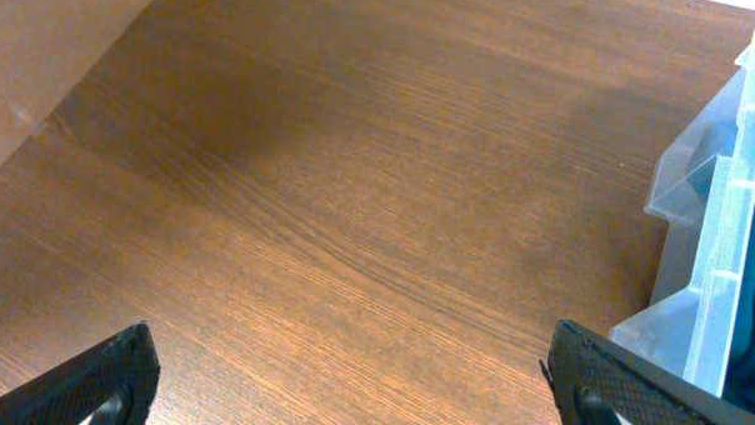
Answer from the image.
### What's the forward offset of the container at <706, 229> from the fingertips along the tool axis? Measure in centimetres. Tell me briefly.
10.6 cm ahead.

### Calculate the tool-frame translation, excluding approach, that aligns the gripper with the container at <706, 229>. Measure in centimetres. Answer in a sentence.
It's 17.9 cm to the right and 3.0 cm down in the gripper's frame.

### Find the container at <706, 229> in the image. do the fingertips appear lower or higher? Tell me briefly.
The fingertips are lower in the image.

